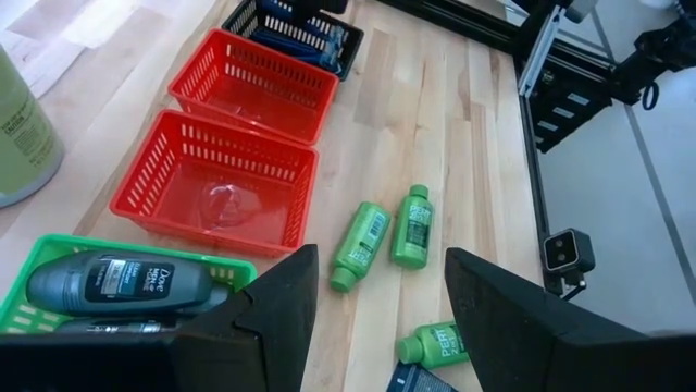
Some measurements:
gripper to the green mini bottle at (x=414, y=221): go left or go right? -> right
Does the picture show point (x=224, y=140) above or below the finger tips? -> above
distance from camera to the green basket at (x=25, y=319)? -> ~23.6 centimetres
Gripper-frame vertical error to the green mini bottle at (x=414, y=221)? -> down 9.9 centimetres
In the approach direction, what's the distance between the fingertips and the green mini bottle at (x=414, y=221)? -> ~25.7 centimetres
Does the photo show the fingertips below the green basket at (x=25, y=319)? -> no
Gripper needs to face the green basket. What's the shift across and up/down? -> left 23.0 centimetres / down 10.1 centimetres
